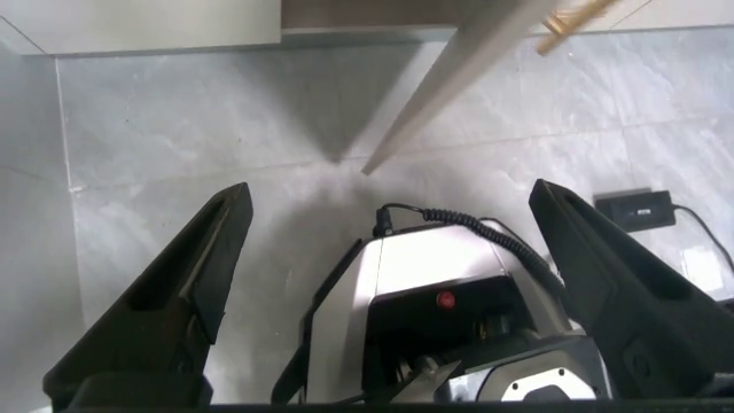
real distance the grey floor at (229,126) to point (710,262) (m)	1.355
